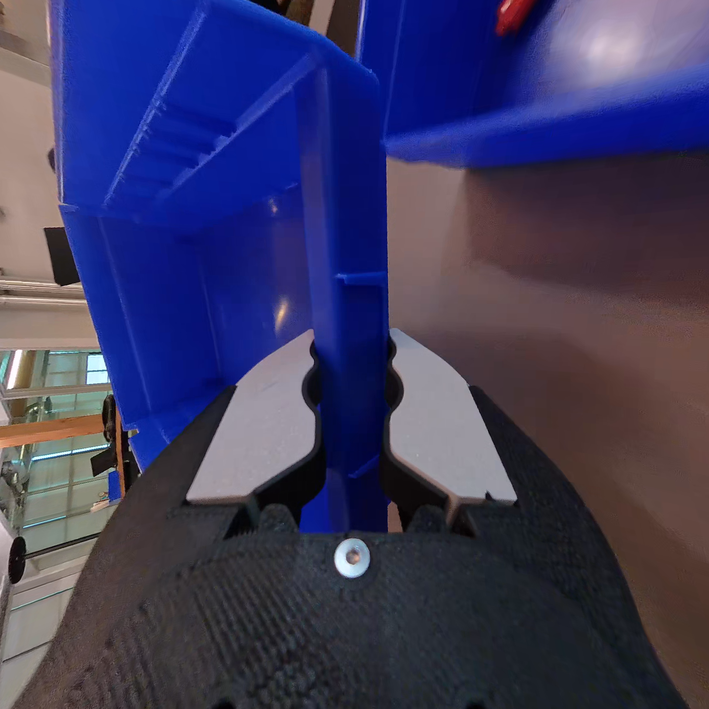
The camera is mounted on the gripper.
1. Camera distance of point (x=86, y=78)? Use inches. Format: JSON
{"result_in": 4.1}
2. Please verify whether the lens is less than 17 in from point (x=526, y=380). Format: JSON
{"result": true}
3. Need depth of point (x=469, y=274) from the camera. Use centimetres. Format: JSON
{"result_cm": 24.9}
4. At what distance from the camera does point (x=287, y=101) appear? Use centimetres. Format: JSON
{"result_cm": 10.3}
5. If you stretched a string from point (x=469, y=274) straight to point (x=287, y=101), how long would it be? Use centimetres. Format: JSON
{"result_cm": 19.0}
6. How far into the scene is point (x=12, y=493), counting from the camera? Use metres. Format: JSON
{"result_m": 4.712}
